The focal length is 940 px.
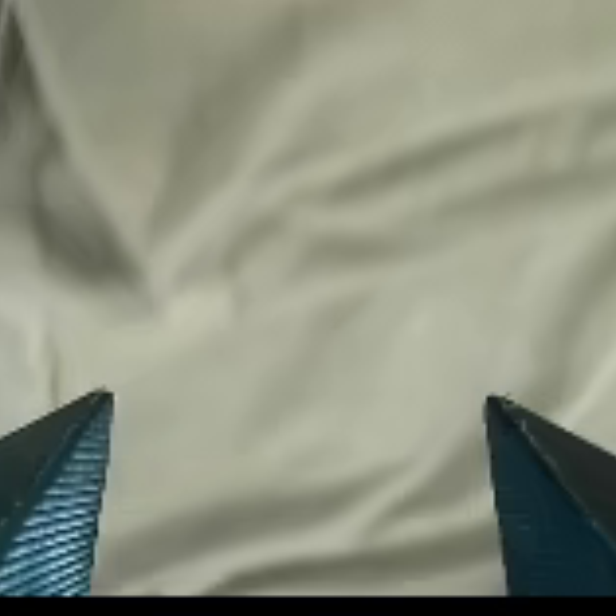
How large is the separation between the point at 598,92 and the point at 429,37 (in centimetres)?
4.7

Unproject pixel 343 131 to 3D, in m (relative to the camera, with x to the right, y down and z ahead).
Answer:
(0.008, -0.038, 0.203)

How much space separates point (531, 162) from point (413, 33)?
0.051 metres

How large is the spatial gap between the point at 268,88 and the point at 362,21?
23 mm

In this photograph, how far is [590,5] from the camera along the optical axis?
0.647 feet

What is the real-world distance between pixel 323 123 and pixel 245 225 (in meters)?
0.030

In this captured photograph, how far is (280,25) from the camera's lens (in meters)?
0.182

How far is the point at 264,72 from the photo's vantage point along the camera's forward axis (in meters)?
0.189

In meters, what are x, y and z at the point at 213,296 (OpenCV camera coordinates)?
(-0.023, -0.003, 0.227)

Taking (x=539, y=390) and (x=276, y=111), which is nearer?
(x=276, y=111)

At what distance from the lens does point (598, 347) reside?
28.2cm

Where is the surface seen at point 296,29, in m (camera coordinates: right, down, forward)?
(-0.002, -0.055, 0.183)

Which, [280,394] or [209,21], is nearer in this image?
[209,21]

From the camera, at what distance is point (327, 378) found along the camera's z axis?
260 millimetres

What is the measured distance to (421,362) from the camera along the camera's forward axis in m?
0.267

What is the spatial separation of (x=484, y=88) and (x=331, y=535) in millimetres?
171

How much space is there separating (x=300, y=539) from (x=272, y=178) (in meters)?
0.151

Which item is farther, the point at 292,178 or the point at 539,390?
the point at 539,390

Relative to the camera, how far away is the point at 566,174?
0.752ft

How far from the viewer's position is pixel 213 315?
231 millimetres

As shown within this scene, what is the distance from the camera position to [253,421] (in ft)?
0.867
